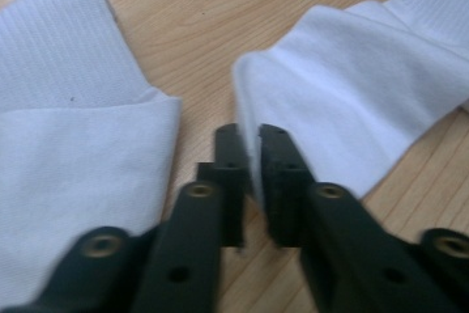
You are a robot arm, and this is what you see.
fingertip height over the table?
1.5 centimetres
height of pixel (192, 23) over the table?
0.0 centimetres
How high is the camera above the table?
11.9 centimetres
